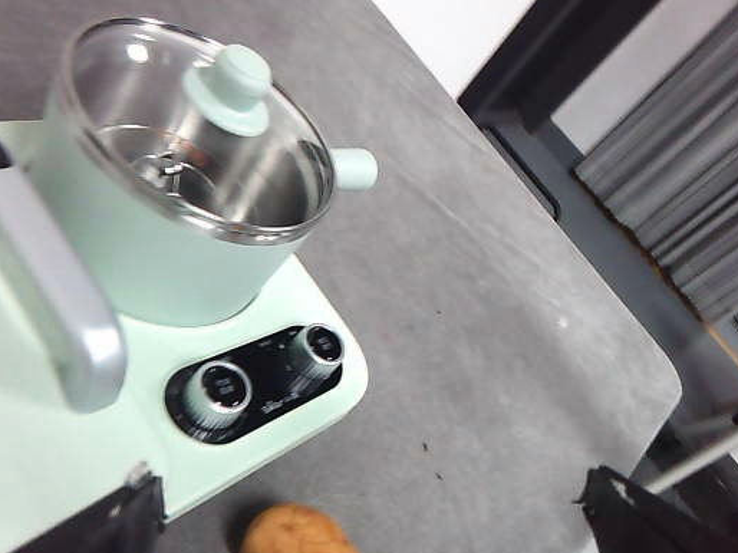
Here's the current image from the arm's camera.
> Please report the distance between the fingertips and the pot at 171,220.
approx 9.3 in
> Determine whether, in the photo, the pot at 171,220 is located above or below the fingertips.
above
